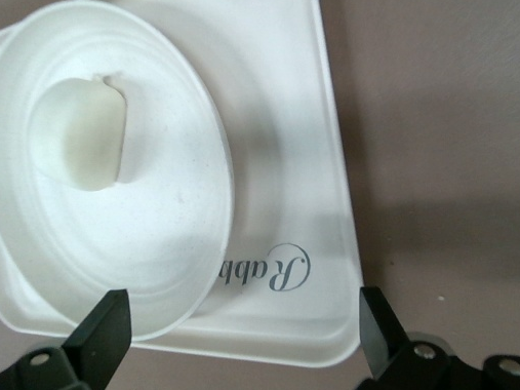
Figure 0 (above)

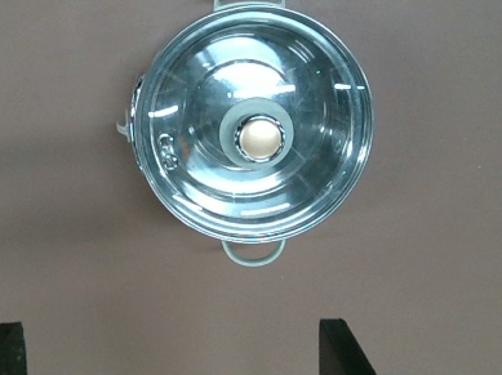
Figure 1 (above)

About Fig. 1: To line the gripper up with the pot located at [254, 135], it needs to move 0.06 metres right.
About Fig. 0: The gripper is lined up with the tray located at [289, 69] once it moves 0.02 metres right and 0.10 metres up.
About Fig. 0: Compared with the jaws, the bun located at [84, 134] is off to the left.
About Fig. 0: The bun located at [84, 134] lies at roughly 0.21 metres from the camera.
